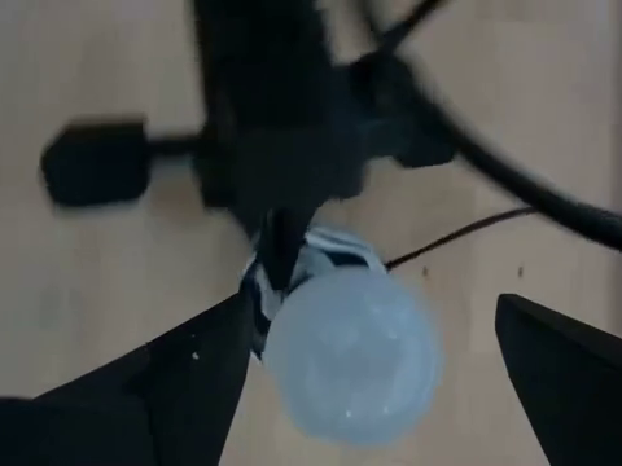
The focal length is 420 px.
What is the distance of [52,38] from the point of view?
26.2 centimetres

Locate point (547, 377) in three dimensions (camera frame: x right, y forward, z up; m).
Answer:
(0.047, 0.081, -0.029)

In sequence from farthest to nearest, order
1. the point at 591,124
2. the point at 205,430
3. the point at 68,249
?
the point at 591,124
the point at 68,249
the point at 205,430

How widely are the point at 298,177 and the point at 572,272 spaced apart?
9.33 inches

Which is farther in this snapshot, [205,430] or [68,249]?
[68,249]

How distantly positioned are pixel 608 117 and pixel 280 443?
0.319 m

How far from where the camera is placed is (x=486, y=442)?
278 millimetres

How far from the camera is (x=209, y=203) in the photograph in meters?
0.202

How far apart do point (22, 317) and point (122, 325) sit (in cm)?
5.7

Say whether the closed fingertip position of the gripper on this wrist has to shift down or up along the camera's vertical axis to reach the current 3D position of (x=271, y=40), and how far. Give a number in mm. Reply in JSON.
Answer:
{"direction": "up", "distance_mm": 87}

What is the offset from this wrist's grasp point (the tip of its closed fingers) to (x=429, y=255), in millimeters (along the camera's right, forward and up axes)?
(63, 170, 4)

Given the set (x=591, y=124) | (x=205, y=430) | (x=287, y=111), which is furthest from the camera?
(x=591, y=124)

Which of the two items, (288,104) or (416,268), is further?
(416,268)

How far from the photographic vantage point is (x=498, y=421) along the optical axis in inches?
10.97

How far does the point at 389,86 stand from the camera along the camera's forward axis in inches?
6.71

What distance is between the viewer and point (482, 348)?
279 mm

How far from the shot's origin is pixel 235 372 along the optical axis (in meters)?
0.093

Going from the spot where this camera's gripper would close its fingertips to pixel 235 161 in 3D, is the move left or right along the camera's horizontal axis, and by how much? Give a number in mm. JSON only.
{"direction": "left", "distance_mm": 41}

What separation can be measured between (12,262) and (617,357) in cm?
29.6

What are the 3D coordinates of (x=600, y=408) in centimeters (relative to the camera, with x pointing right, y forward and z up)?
(4.8, 6.7, -2.9)

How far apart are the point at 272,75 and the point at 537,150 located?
0.222 metres

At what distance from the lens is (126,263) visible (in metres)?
0.262

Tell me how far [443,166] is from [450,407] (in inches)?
6.38

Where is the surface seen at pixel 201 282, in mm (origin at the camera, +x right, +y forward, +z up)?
(-68, 265, -31)

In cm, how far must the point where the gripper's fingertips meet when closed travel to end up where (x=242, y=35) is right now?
10.6

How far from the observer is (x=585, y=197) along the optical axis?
0.941ft
